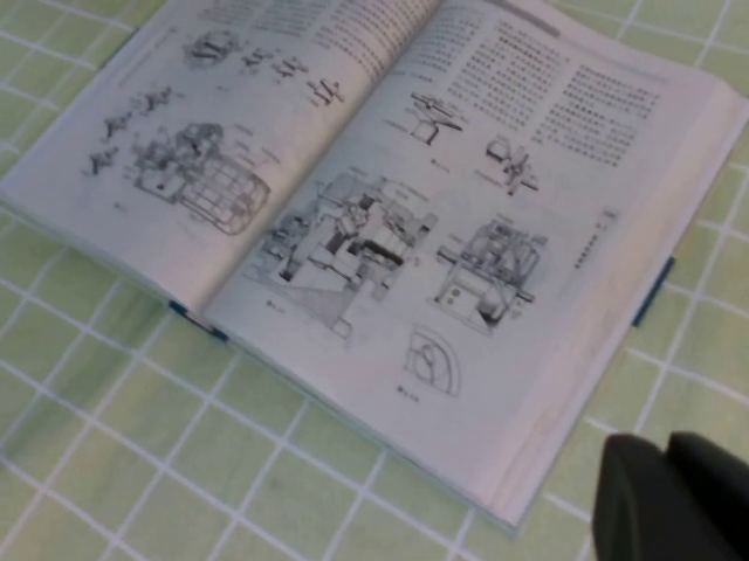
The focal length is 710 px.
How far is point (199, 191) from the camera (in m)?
0.399
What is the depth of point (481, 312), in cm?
35.0
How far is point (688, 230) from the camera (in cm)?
36.1
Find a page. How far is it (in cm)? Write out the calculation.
Location: (427, 269)
Edges: (346, 129), (593, 288)
Size in the image = √((593 − 346)² + (288 − 129)²) = 294 px
Physical size ≈ 16.3 cm
Distance = focal length × physical size ÷ size in the image = 710 × 16.3 ÷ 294 = 39.4 cm
